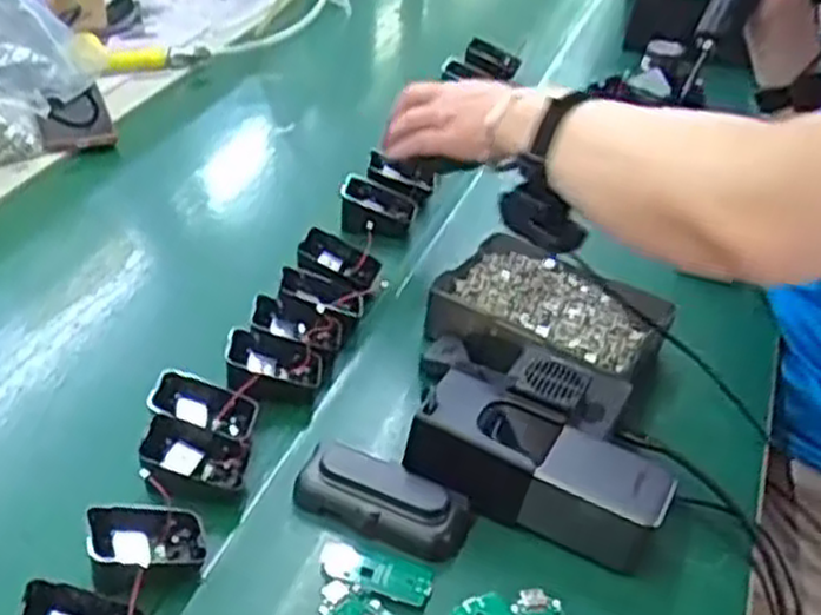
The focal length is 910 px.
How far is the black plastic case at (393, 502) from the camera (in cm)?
56.7
